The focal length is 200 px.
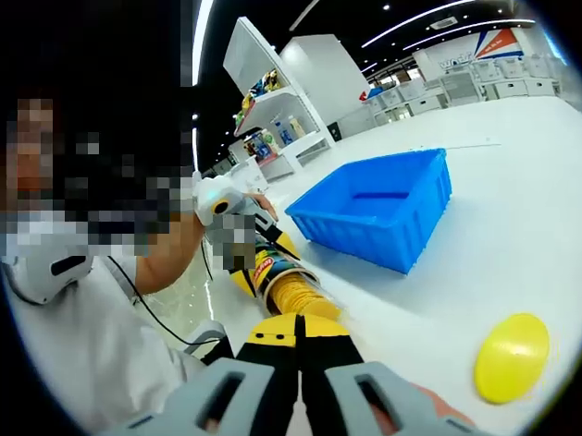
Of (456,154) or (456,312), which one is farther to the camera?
(456,154)

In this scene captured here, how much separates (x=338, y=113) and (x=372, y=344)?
9.525 feet

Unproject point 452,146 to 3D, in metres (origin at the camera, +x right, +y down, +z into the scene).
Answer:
(0.378, -0.172, 0.319)

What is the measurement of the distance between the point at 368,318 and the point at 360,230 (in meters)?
0.089

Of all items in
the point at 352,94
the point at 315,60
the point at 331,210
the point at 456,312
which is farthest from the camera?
the point at 352,94

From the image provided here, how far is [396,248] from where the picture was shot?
15.9cm

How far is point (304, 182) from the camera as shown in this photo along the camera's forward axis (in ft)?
2.573

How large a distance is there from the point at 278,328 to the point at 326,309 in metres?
0.083

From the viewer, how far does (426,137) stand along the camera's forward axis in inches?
18.10

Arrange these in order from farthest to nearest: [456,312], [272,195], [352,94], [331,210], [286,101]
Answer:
[352,94] → [286,101] → [272,195] → [331,210] → [456,312]

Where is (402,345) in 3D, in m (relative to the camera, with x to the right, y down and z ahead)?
(0.089, 0.105, 0.115)

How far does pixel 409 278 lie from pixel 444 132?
519 mm

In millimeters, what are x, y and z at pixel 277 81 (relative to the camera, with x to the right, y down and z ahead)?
(-108, -944, 1113)

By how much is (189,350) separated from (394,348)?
20.98 inches

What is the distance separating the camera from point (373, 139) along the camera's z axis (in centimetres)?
80.8

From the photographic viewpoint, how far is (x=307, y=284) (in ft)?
0.602

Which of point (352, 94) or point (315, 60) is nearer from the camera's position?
point (315, 60)

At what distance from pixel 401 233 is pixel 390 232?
0.012m

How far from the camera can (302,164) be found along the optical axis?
50.59 inches

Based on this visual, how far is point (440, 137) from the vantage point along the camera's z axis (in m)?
0.398

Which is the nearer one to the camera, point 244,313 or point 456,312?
point 456,312

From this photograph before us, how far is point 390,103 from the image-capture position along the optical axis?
200.2 cm

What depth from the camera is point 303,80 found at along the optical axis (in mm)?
2472
